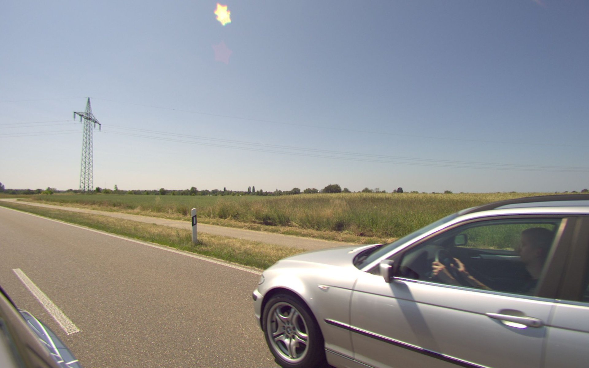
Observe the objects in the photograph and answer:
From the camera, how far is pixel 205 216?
19393 mm

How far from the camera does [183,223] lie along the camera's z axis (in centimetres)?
1772

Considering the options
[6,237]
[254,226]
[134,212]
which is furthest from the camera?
[134,212]

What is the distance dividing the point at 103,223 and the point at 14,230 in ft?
9.78

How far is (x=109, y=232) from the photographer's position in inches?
439

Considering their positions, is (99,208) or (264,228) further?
(99,208)

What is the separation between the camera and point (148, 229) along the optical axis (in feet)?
39.1

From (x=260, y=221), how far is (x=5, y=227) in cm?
1084

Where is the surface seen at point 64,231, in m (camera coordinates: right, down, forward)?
(-8.40, 1.77, 11.39)

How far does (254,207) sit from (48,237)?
10.4m

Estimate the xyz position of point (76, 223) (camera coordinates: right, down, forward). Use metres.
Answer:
(-9.97, 1.85, 14.30)

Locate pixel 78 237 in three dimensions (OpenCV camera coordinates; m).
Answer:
(-6.77, 1.71, 9.81)

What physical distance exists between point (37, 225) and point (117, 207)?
1767 centimetres

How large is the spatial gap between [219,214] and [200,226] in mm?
2545

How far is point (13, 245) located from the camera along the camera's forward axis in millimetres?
8396

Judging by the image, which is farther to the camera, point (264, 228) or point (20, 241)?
point (264, 228)

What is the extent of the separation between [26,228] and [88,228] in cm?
269

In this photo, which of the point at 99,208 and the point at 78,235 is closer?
the point at 78,235

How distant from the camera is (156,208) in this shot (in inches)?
942

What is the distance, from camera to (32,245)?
837 centimetres

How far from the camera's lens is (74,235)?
1027cm

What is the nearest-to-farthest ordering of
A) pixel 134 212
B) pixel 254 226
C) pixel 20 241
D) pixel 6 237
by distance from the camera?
pixel 20 241 < pixel 6 237 < pixel 254 226 < pixel 134 212

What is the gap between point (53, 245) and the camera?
8.41 m
